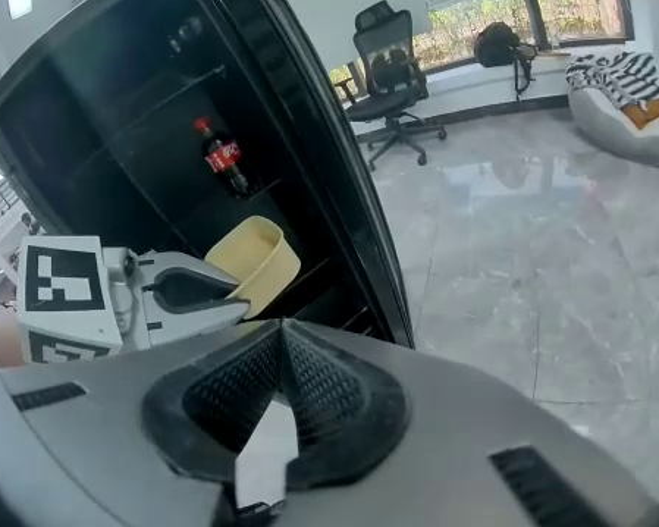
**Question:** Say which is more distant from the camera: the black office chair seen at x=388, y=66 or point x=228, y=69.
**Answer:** the black office chair seen at x=388, y=66

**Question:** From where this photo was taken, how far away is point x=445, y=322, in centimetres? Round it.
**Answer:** 76 cm

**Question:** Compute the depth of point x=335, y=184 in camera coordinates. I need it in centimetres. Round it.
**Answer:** 28 cm

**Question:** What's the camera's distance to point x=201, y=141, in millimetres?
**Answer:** 295 mm

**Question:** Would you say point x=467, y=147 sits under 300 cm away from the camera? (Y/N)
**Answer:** Y

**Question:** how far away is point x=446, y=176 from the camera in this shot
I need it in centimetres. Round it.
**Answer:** 119 cm

